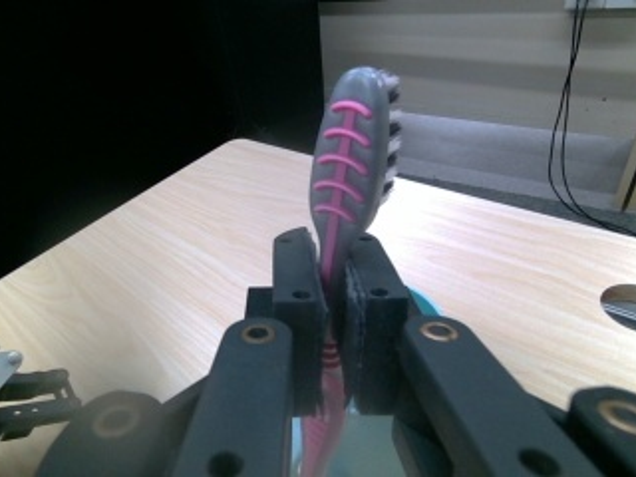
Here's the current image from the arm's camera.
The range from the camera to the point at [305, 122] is 146.7cm.
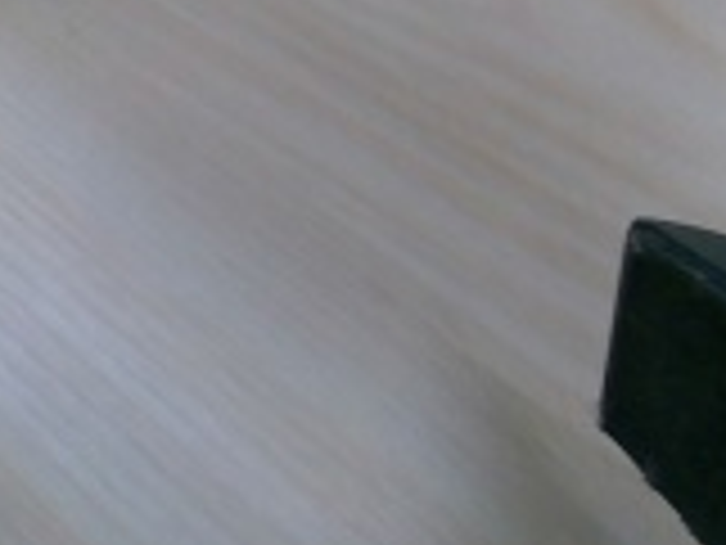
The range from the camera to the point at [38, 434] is 11.2cm.
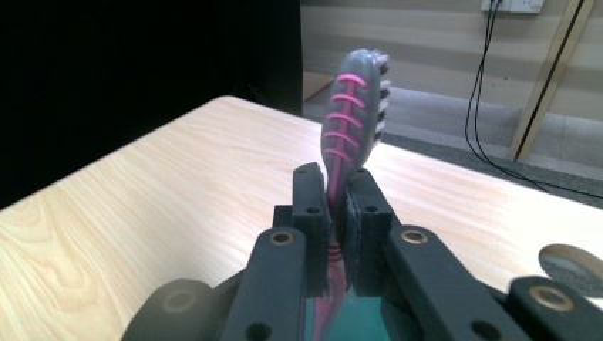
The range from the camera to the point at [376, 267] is 8.1cm.
